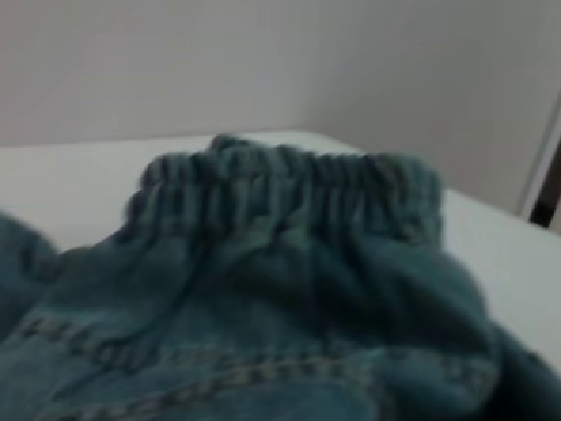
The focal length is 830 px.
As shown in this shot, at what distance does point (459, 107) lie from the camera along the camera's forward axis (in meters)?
1.039

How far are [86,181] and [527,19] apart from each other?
776 millimetres

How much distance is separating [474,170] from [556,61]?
22.6cm

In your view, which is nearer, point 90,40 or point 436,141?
point 90,40

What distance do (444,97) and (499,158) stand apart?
277mm

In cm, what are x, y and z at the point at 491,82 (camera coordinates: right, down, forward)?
(27.1, -16.6, 108.0)

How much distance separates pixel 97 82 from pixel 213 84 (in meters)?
0.120

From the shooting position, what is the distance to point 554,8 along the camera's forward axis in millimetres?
1148

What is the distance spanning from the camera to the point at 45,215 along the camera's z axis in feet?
1.394

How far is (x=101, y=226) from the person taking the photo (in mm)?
429

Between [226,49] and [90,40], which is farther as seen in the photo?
[226,49]

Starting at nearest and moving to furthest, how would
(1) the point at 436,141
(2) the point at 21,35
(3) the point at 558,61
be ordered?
(2) the point at 21,35, (1) the point at 436,141, (3) the point at 558,61

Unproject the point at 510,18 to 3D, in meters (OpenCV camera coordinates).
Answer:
(0.285, -0.240, 1.044)

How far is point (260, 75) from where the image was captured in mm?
685

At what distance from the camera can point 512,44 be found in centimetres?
108.6

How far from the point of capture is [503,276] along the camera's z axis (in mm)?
518

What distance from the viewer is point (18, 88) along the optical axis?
49.7cm

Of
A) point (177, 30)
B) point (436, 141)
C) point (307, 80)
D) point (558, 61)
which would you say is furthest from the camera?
point (558, 61)

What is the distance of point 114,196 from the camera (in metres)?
0.477

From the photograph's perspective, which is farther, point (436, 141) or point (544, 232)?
point (436, 141)

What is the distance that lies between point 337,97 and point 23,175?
0.393m

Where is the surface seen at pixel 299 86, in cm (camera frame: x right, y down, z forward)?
(1.7, -11.1, 73.8)

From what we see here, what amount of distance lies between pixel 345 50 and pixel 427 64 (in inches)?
6.97
